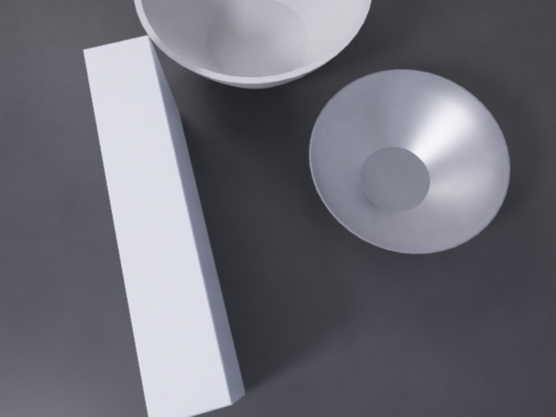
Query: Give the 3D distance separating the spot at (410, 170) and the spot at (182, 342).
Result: Approx. 0.24m.
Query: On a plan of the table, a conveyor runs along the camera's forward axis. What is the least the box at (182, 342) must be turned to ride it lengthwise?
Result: Approx. 15°.
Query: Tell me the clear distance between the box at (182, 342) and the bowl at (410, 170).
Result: Approx. 0.09m.
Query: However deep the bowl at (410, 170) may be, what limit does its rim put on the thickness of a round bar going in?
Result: Approx. 0.14m.
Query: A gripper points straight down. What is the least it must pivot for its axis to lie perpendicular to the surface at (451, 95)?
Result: Approx. 55°.
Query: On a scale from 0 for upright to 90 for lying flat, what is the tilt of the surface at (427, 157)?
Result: Approx. 50°.
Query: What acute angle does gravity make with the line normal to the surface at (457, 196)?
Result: Approx. 43°.
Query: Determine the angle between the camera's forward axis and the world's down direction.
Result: Approx. 18°.
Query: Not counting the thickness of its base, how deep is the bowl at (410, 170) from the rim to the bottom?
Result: Approx. 0.05m.
